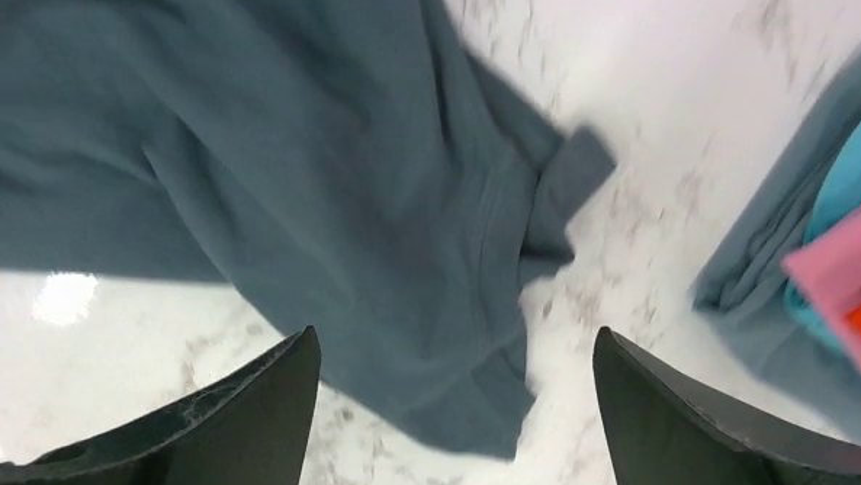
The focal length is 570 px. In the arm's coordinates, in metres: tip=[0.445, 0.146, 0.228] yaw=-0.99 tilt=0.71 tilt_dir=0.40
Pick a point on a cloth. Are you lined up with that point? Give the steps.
Cloth: pixel (247, 102)
Where the gripper would land if it went straight down: (409, 255)
Gap right in the image ≈ -0.081 m
Gap up in the image ≈ 0.081 m
Image right, in the arm's axes = (cos(yaw), sin(yaw)) = (cos(-0.99), sin(-0.99)) = (0.549, -0.836)
Image up, in the arm's axes = (-sin(yaw), cos(yaw)) = (0.836, 0.549)
Move = gap right * image right + gap up * image up = -0.081 * (0.549, -0.836) + 0.081 * (0.836, 0.549) = (0.023, 0.112) m
Target = tip + move = (0.445, 0.146) + (0.023, 0.112) = (0.468, 0.258) m
Distance to move = sqrt(0.023^2 + 0.112^2) = 0.114 m
Lined up (within 0.02 m)? 0.114 >= 0.02, so no
